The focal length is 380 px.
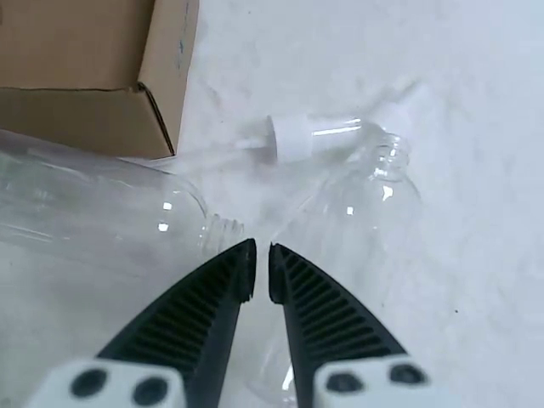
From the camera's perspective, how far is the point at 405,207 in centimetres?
18.6

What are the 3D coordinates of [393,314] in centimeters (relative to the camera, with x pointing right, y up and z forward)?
(5.0, -4.8, 16.6)

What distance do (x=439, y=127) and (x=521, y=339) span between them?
10.8 cm

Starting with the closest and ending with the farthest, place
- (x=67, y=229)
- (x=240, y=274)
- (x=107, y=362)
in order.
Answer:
(x=107, y=362) < (x=240, y=274) < (x=67, y=229)

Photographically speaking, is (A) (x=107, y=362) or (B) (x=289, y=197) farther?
(B) (x=289, y=197)

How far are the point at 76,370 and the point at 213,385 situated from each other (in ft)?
0.106

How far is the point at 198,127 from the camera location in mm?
193

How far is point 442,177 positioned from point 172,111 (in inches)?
5.32

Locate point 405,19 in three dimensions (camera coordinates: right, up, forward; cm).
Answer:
(7.6, 11.1, 23.2)

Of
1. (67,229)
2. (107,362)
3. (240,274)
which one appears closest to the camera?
(107,362)

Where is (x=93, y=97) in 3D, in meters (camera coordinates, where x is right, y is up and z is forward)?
(-0.065, 0.038, 0.136)

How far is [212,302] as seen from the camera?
104 millimetres

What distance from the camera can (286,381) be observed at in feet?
0.505

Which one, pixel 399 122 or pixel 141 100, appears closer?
pixel 141 100

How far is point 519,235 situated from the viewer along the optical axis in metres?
0.186

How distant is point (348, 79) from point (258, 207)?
91mm

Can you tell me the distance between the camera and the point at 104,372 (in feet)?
0.242

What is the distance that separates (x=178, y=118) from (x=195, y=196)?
4.1cm

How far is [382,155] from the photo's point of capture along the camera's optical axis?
19.5cm

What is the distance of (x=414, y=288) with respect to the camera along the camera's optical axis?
6.76 inches

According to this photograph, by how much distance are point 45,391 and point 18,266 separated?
114 millimetres

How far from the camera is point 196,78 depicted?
8.01 inches

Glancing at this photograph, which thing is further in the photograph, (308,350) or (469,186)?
(469,186)
